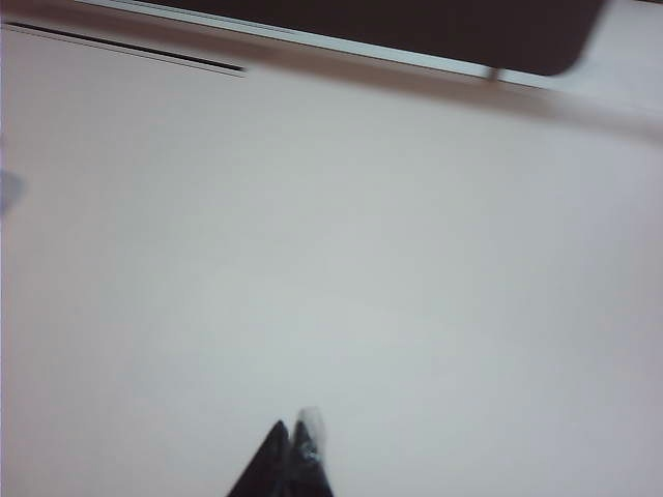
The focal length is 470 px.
> For the log: distance between the point at <173, 294> and the point at <513, 236> in centimetres?
28.1cm
> how far the point at <132, 142> from the point at <585, 327>
Report lengths in centimetres.
43.0cm
> Let me know the depth of the point at <173, 294>. Report lengths in centimetres.
32.3cm
> Length of the straight line joining the point at <334, 24> and the point at <50, 166> in centimetres?
43.9cm
> Looking at this photo, is the point at <255, 205> or the point at <334, 24> farther from where the picture was taken?
the point at <334, 24>
> The point at <585, 327> — depth in centimetres?
33.8cm
> How far is the point at <513, 236> from me, looking through this camera in centimetres?
40.9cm
